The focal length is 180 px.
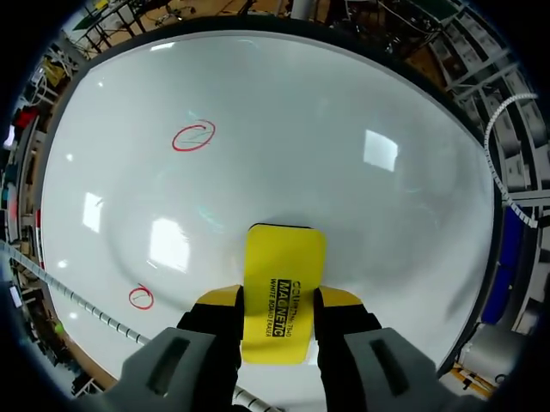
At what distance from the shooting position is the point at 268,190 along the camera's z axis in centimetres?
13.1

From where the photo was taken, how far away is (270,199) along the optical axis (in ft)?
0.429

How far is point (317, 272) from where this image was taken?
0.101m

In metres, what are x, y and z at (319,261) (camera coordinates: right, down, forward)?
(0.023, 0.030, 0.102)

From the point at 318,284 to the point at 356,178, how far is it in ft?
0.286

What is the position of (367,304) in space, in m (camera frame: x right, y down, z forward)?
(0.080, 0.086, 0.135)

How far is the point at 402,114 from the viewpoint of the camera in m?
0.141

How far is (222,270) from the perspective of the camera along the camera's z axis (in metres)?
0.127

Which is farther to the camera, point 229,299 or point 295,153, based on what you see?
point 295,153

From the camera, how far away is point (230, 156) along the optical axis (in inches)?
5.09

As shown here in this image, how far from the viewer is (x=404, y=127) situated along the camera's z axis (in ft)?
0.462

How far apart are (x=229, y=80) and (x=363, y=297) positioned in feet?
0.757

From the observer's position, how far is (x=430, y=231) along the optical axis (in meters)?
0.141

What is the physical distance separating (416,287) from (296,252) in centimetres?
15.4

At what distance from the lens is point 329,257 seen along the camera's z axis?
0.436 feet

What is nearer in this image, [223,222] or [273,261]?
[273,261]

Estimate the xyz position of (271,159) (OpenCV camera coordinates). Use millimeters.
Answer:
(-6, -38, 131)

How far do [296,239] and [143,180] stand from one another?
0.137 m

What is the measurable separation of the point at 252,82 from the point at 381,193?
0.492 feet

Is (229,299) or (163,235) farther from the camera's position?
(163,235)

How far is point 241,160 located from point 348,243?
0.344 ft
